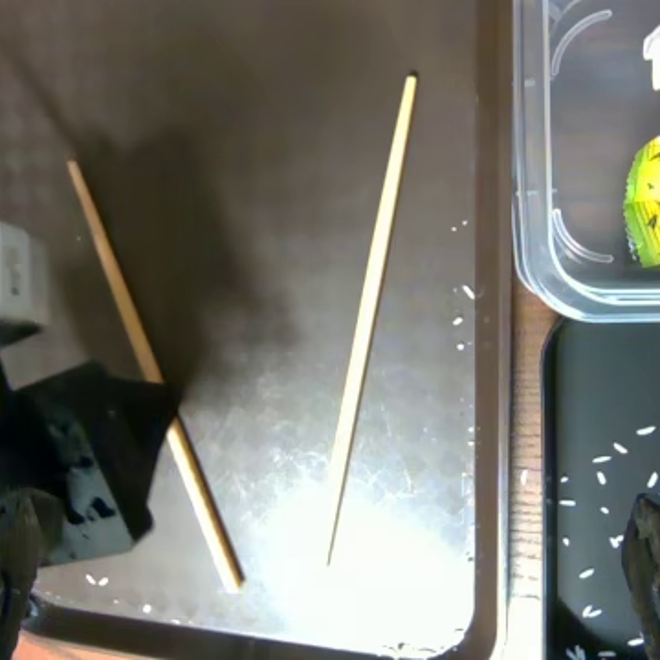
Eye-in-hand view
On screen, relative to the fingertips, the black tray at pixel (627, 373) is higher.
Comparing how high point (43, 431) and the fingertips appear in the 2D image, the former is higher.
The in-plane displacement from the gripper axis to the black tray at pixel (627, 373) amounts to 13 cm to the right and 5 cm down.
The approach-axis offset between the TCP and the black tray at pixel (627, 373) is 15 cm.
